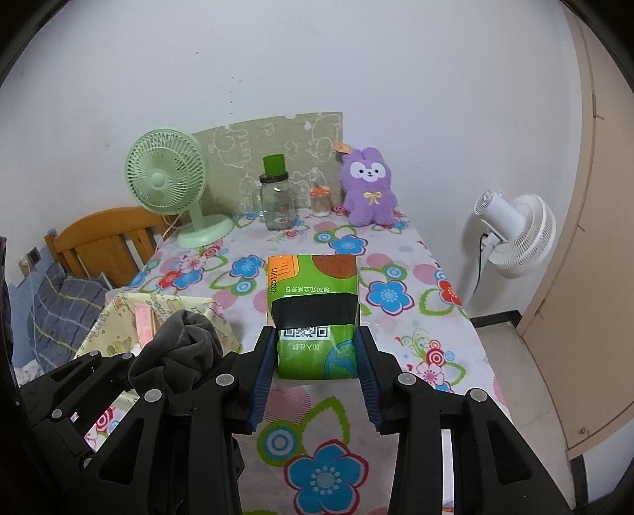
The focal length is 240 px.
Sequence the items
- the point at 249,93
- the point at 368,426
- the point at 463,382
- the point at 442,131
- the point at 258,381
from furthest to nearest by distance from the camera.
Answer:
the point at 442,131 > the point at 249,93 > the point at 463,382 > the point at 368,426 > the point at 258,381

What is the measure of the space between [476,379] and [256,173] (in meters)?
0.709

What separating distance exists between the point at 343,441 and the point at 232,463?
221 millimetres

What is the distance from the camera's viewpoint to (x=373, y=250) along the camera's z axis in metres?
0.506

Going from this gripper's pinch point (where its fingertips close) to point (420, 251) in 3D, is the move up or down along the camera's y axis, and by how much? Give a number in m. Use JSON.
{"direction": "up", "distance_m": 0.079}

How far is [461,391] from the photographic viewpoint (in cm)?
24.1

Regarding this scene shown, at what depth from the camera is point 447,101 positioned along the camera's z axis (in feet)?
1.655

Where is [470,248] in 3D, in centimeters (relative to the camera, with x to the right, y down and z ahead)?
(60.1, -8.7, 80.8)

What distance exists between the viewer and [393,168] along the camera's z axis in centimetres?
64.9

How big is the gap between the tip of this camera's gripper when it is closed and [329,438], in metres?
0.173

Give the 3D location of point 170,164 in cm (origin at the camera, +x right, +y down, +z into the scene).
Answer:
(-30.8, -22.9, 41.8)

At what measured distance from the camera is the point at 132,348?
0.983 feet

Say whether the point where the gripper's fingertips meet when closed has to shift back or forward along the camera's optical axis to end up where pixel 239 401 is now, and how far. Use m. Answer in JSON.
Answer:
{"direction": "back", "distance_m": 0.058}

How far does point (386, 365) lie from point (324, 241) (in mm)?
473

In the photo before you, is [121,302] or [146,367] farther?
[121,302]

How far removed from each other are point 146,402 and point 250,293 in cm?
37.5

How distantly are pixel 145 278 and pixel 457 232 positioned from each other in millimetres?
983

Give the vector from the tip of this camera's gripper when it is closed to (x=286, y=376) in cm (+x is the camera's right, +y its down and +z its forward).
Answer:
(-1.5, 1.3, -2.1)

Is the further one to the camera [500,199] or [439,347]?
[500,199]

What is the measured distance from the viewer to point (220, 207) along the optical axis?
720 millimetres

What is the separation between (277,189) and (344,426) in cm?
50.2

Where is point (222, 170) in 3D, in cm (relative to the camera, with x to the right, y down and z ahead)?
(-27.5, -30.1, 64.9)

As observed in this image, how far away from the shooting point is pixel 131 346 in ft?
0.988

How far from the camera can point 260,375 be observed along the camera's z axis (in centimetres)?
8.3

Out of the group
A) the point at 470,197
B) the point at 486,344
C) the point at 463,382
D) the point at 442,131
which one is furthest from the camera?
the point at 486,344

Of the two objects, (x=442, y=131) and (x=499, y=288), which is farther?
(x=499, y=288)

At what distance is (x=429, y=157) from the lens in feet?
2.032
